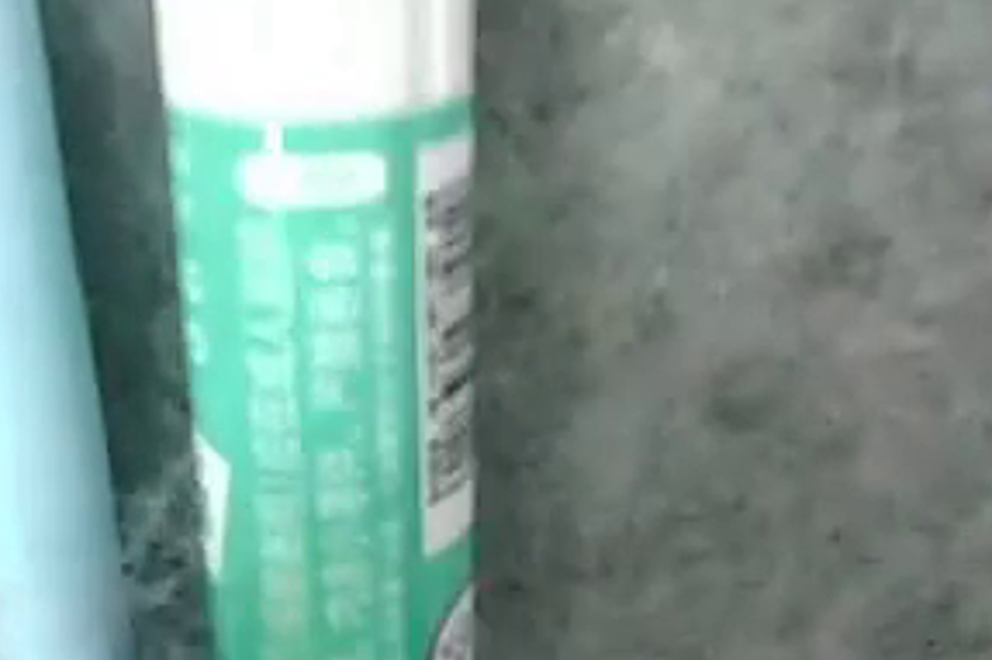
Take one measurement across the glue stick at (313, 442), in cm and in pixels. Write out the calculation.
Physical span: about 1.9 cm
Opposite edges: (193, 443), (470, 441)
Span in pixels = sqrt((470 - 193)^2 + (443 - 441)^2) = 277 px
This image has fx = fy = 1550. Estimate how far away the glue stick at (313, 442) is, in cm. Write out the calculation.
Distance = focal length * physical span / span in pixels = 1550 * 1.9 / 277 = 10.6 cm
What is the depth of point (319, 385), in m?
0.10
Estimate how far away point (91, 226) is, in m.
0.12
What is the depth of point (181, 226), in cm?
10.5
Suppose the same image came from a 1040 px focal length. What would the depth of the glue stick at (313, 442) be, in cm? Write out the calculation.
Distance = focal length * physical span / span in pixels = 1040 * 1.9 / 277 = 7.1 cm
